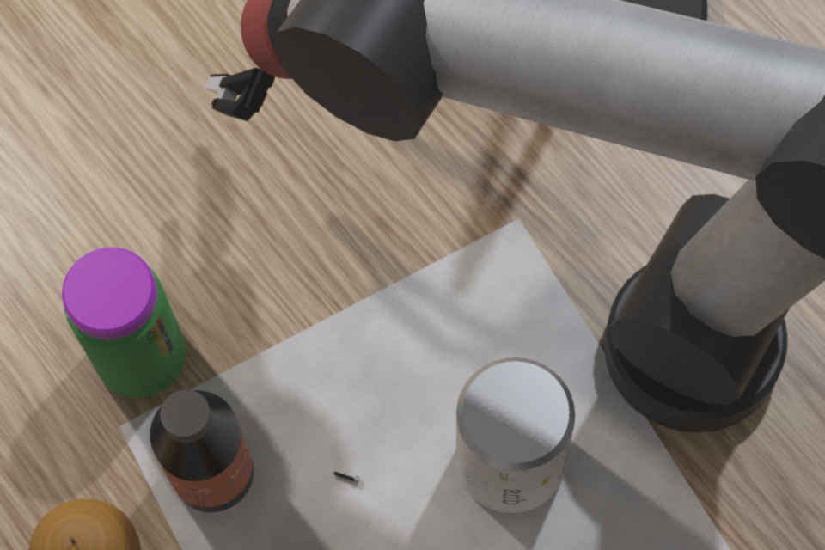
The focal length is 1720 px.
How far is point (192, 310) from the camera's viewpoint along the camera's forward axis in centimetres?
122.0

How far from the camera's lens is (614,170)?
4.114 feet

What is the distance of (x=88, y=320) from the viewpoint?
1.08 m

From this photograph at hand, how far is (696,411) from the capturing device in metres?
1.15

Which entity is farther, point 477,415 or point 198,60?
point 198,60

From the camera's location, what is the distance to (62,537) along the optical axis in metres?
1.09

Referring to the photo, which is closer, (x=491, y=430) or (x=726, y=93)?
(x=726, y=93)

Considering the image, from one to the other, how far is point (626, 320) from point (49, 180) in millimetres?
451

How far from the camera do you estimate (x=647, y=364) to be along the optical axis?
3.681 feet

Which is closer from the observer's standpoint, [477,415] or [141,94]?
[477,415]

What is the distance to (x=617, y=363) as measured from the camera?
116.1 cm

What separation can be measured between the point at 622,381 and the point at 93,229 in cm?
39.6

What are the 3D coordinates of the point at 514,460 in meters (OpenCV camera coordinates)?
(0.062, 0.114, 1.057)

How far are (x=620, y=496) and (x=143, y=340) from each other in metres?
0.34

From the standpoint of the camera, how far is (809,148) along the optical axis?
800 mm

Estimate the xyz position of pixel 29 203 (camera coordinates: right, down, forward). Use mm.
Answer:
(-279, -52, 1255)

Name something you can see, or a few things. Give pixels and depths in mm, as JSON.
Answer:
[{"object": "can", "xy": [513, 434], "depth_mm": 1064}]

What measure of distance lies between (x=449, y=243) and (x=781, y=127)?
43.9 centimetres
